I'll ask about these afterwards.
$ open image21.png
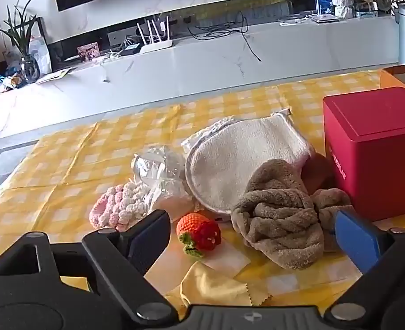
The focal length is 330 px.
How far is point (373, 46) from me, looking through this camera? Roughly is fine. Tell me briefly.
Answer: The camera is 1.8 m from point (373, 46).
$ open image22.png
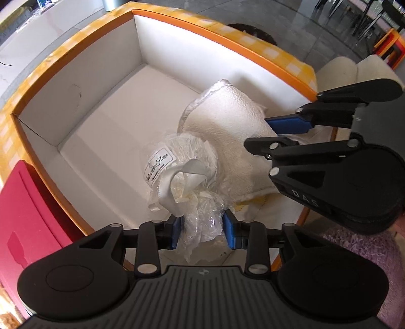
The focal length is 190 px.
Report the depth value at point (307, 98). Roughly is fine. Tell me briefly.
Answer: Point (307, 98) sits about 0.2 m away.
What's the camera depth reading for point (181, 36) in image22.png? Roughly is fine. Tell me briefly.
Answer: Maybe 0.2 m.
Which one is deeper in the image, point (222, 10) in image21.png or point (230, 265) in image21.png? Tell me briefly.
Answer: Point (222, 10) in image21.png is further.
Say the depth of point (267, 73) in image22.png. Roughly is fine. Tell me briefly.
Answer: Maybe 0.2 m.
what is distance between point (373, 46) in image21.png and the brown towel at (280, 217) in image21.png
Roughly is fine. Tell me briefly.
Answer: Looks like 1.9 m.
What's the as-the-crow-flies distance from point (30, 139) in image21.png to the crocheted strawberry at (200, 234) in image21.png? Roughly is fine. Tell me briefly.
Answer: 2.0 m
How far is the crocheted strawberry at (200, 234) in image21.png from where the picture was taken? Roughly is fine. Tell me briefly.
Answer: Maybe 0.4 m.
